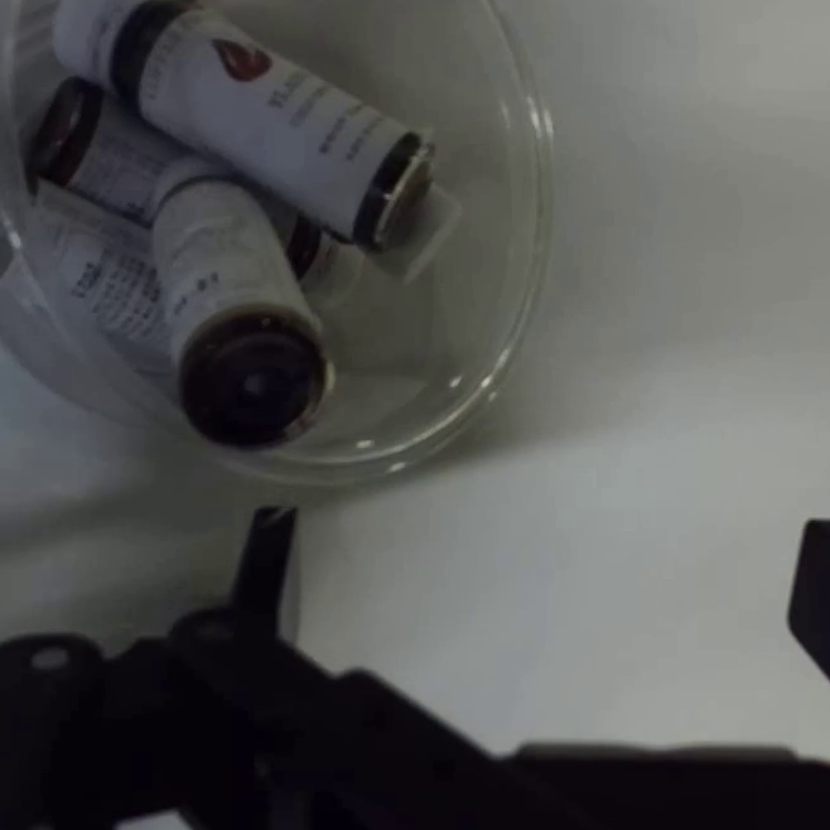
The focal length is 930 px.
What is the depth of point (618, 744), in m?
0.334
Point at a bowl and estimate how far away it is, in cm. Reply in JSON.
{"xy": [410, 42], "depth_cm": 26.7}
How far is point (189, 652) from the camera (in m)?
0.111
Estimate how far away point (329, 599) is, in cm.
25.6
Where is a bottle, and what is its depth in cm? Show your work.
Location: (226, 95)
Endpoints: (210, 153), (270, 52)
Size in pixels = √((270 − 210)² + (153 − 52)²) = 117 px
Real size ≈ 2.2 cm
Depth = focal length × real size / size in pixels = 930 × 2.2 / 117 = 17.5 cm
